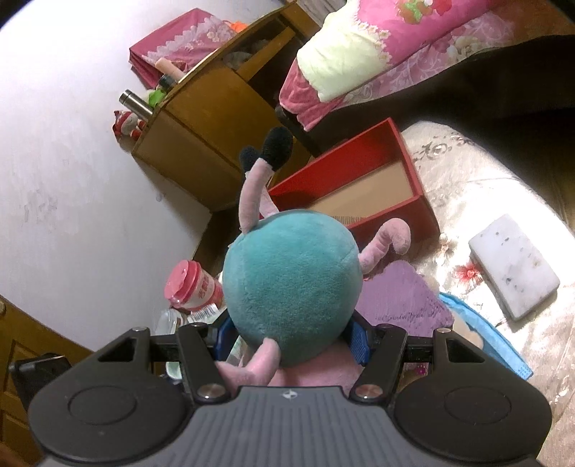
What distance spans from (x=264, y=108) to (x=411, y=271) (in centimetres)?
98.0

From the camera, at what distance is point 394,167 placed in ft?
1.273

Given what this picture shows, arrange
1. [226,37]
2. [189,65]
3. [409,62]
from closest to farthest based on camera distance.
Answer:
[409,62], [189,65], [226,37]

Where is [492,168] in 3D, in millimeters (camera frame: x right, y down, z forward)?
(258, -103, 256)

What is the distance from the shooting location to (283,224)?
0.097 meters

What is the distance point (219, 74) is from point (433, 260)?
0.980 meters

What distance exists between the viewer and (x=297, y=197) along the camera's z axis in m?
0.494

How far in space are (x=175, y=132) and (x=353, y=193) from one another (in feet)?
2.296

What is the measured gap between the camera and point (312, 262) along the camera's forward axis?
92mm

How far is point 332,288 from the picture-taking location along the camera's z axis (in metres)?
0.094

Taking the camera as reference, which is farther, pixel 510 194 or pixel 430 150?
pixel 430 150

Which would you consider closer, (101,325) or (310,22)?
(101,325)

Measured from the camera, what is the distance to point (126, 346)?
7.5 centimetres

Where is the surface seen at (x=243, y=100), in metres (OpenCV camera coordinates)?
(-0.178, -0.581, 0.913)

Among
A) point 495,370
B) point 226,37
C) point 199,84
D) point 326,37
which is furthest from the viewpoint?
point 226,37

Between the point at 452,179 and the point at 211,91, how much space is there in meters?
0.863

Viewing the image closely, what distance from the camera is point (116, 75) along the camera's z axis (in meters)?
0.920

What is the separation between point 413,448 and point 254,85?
135.2cm

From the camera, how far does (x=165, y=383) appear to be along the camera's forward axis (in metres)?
0.055

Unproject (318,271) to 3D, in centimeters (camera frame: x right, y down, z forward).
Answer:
(1.0, 0.8, 9.2)

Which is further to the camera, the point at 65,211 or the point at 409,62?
the point at 65,211

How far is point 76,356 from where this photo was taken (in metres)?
0.773
